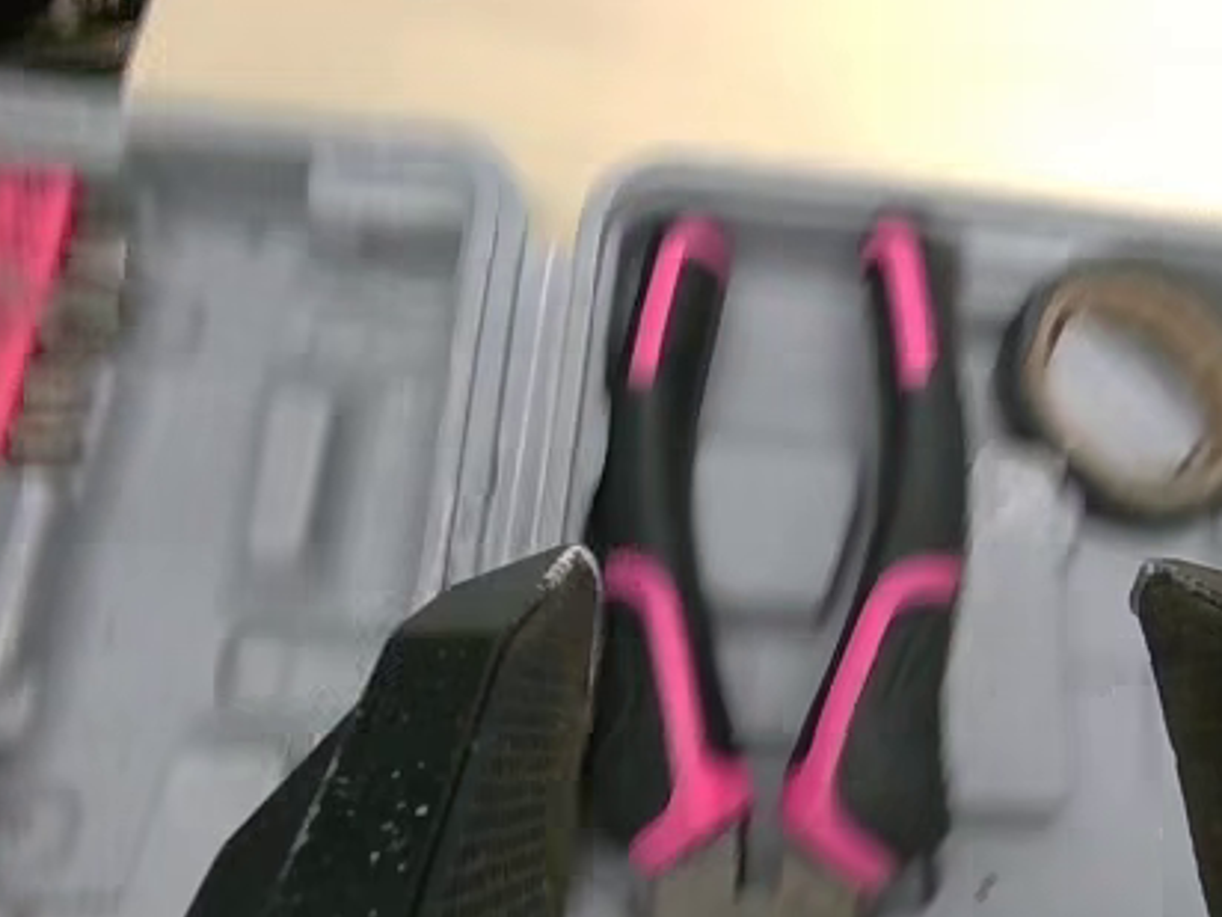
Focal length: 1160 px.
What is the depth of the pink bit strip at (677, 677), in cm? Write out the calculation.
True span: about 3.7 cm
Endpoints: (668, 575), (694, 850)
Span in the image = sqrt((694 - 668)^2 + (850 - 575)^2) = 276 px
Depth = focal length * true span / span in the image = 1160 * 3.7 / 276 = 15.6 cm
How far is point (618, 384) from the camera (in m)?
0.172
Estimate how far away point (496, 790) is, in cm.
6.9
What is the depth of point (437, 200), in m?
0.175
